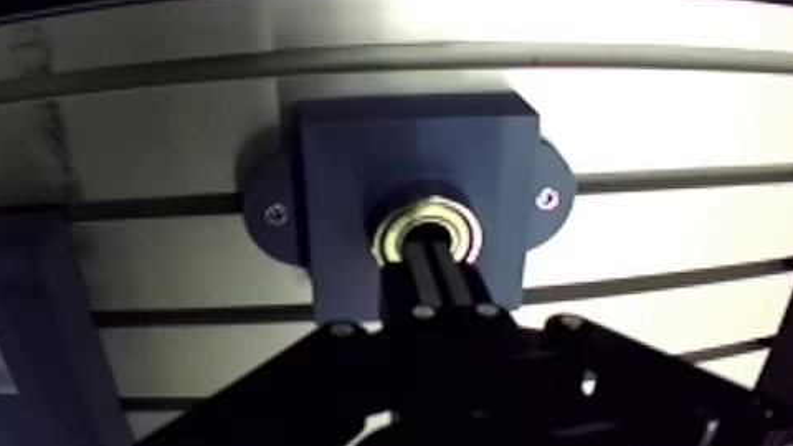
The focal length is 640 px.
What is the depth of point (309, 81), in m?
0.207
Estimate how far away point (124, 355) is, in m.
0.260
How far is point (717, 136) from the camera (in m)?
0.215
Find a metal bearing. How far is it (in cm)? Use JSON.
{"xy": [407, 215], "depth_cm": 19.2}
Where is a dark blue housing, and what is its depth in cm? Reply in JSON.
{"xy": [410, 154], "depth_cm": 19.2}
